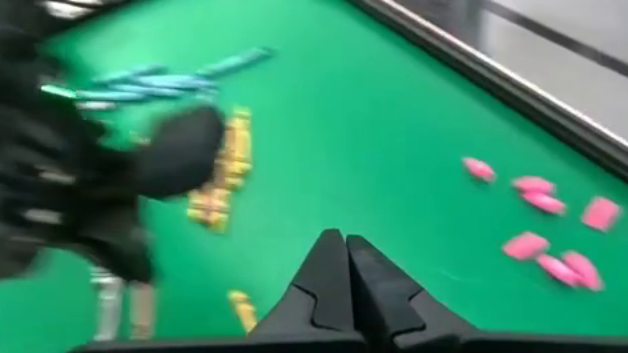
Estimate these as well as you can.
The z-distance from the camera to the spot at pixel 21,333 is 37.0 cm.
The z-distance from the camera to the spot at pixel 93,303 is 38.1 cm.
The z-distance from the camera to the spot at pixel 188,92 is 57.2 cm.
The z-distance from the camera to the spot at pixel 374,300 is 7.6 cm.
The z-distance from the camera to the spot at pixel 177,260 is 39.7 cm.
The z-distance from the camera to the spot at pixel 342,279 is 7.9 cm.
